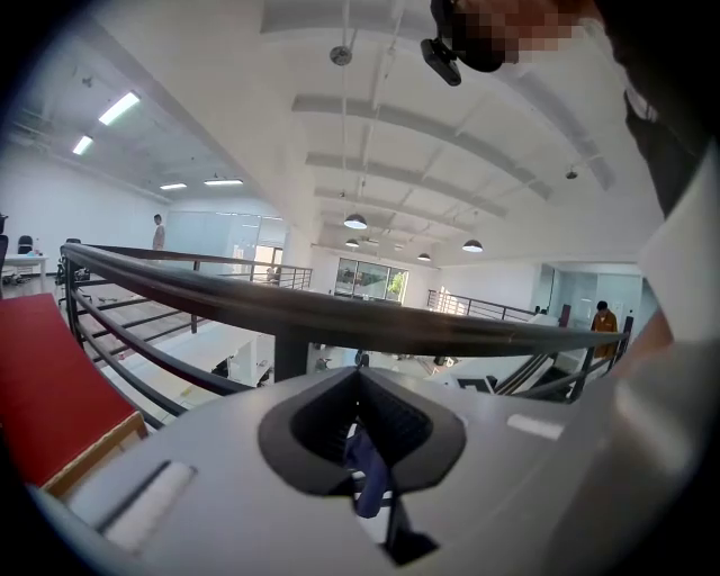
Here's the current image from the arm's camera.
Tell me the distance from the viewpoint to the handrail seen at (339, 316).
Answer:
It's 25 cm away.
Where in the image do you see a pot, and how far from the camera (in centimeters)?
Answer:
This image doesn't seem to have a pot in it.
